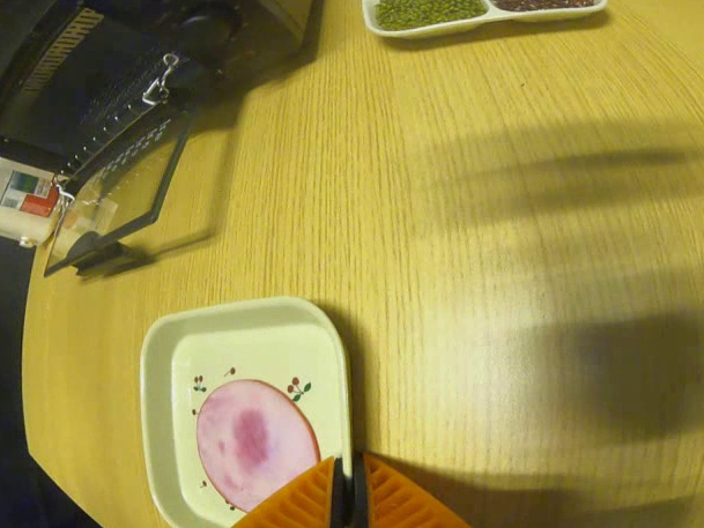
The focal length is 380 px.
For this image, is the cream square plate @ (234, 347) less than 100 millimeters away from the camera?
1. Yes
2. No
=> 2
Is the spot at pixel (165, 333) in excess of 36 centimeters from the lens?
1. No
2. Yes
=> 1
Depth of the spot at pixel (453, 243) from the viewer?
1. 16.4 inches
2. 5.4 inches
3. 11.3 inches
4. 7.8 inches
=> 2
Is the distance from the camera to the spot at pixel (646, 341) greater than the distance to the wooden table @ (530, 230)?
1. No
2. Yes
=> 1
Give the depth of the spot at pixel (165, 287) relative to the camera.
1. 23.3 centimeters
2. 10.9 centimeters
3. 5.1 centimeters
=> 1
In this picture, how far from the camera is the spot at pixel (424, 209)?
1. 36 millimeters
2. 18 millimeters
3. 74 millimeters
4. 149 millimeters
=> 4
